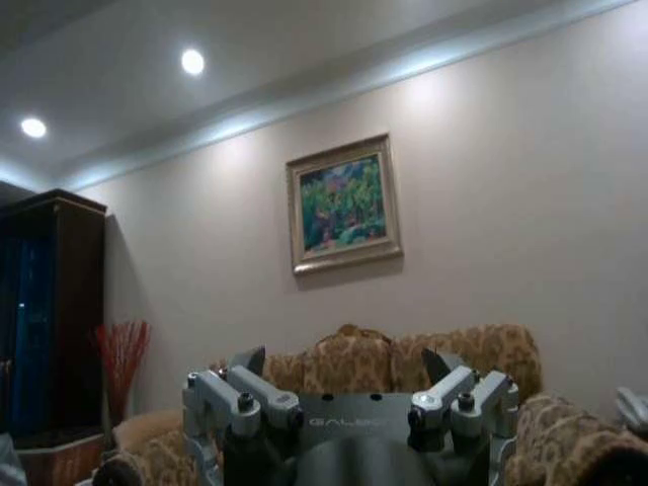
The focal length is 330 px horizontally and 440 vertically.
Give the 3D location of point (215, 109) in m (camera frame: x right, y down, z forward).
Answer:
(-0.940, -0.876, 2.774)

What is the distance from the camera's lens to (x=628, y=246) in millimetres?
1867

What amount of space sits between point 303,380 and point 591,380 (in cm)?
164.5

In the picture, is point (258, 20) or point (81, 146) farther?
point (81, 146)

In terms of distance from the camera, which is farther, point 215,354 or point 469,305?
point 215,354

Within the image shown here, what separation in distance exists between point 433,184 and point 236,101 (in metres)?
1.66

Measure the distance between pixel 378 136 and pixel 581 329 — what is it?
4.998 ft

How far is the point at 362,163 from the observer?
7.763ft

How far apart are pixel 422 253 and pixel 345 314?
603 mm

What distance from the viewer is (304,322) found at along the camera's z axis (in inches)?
92.71

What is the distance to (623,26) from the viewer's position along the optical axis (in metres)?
2.03

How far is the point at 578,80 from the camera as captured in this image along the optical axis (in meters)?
2.06

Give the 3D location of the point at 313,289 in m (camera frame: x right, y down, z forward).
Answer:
(-0.095, 0.219, 2.372)

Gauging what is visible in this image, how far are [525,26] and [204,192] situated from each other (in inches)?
100.38

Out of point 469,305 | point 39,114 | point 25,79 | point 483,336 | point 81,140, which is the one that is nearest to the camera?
point 483,336

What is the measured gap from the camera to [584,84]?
2041 mm

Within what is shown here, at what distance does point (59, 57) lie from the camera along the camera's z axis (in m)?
2.19

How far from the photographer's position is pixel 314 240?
95.07 inches

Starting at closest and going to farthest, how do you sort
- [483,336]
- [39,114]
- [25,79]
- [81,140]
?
[483,336] < [25,79] < [39,114] < [81,140]

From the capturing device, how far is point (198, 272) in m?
2.67

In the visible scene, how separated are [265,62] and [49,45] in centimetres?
137.1

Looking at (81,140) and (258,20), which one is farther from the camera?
(81,140)

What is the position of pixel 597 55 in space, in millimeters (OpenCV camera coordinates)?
(1695, -904, 2044)
